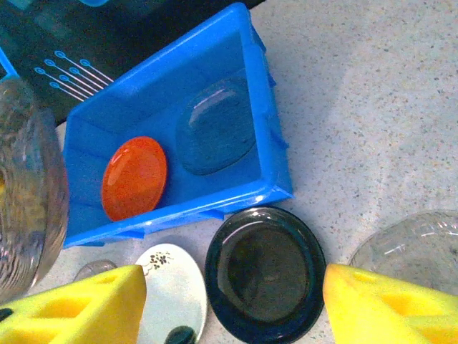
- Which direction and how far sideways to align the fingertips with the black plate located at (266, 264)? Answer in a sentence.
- The horizontal offset in the image from the tool tip to the black plate located at (266, 264) is 40 millimetres right.
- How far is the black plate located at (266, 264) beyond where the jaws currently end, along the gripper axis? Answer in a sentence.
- Ignoring sideways offset, the black plate located at (266, 264) is ahead of the fingertips along the gripper's axis by 177 millimetres.
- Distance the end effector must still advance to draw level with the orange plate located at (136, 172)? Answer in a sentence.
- To be level with the orange plate located at (136, 172), the gripper must still advance 365 millimetres.
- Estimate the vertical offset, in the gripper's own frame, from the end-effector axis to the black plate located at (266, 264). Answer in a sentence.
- The TCP, moving up or down in the gripper's own frame to center on the black plate located at (266, 264), needs to go 165 millimetres down.
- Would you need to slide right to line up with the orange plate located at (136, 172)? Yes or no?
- no
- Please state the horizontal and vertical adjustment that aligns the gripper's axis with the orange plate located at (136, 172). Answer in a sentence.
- Aligning the claw with the orange plate located at (136, 172) in the end effector's frame takes 165 millimetres left and 137 millimetres down.
